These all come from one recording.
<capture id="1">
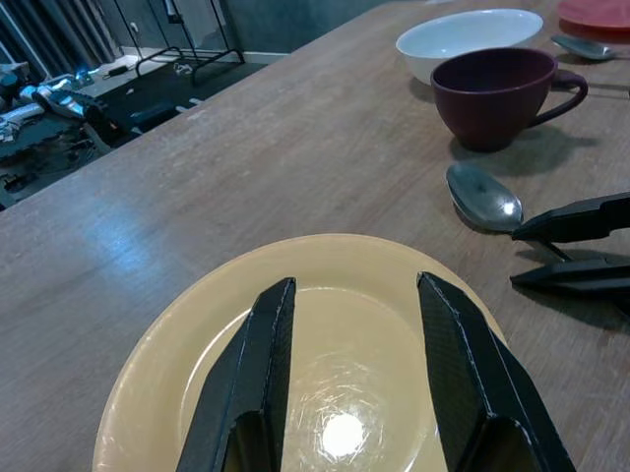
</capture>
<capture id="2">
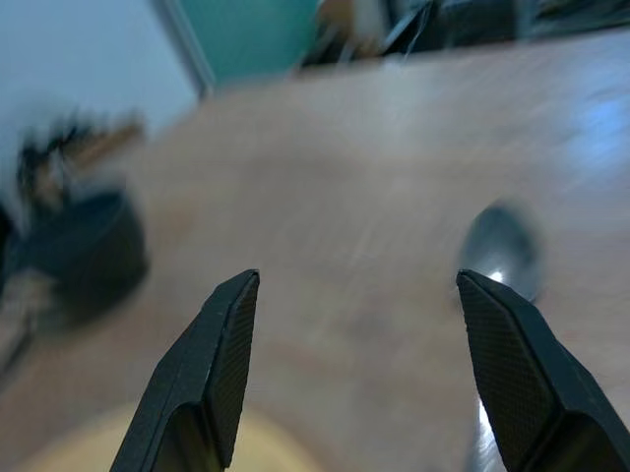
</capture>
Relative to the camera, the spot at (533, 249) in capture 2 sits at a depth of 19.7cm.
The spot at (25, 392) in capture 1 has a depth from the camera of 25.5cm.
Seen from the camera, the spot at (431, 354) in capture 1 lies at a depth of 9.3cm.
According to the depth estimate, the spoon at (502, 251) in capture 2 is 20.3cm from the camera.
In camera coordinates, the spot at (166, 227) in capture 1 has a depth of 36.6cm.
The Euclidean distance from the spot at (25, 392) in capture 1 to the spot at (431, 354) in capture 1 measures 28.2cm.
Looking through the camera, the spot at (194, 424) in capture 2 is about 6.6cm away.
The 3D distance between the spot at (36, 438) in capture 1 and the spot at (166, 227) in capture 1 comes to 18.7cm.
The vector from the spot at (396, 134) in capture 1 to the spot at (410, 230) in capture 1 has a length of 14.7cm.
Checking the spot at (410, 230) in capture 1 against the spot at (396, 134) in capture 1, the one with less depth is the spot at (410, 230) in capture 1.
